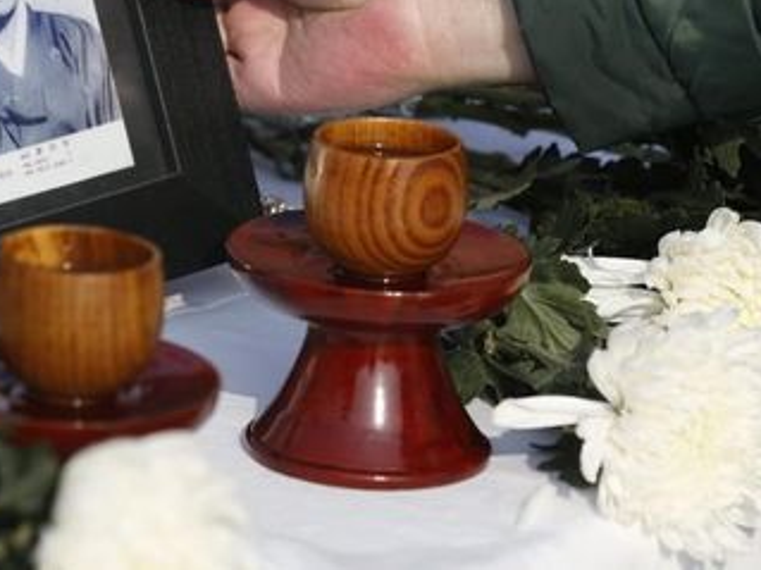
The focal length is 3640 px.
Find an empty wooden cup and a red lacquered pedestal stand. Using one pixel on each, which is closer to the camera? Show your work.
Empty wooden cup: at (75, 308), depth ≈ 116.6 cm
Red lacquered pedestal stand: at (373, 358), depth ≈ 132.5 cm
Compare the depths: 116.6 < 132.5
Answer: empty wooden cup
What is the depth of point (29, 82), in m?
1.44
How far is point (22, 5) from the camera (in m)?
1.45
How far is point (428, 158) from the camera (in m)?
1.28
